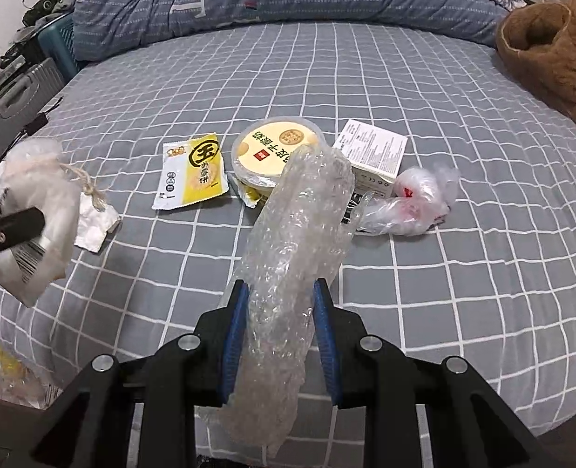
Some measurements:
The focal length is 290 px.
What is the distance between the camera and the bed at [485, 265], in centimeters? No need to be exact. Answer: Roughly 23 centimeters from the viewpoint.
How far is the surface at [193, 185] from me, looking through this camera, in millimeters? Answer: The surface at [193, 185] sits about 308 millimeters away.
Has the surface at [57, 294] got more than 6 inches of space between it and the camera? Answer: yes
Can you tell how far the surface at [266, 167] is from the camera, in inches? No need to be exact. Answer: Close to 9 inches.
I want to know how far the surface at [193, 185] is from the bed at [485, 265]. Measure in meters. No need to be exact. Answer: Around 0.32 meters.
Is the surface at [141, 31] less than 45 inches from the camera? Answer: yes
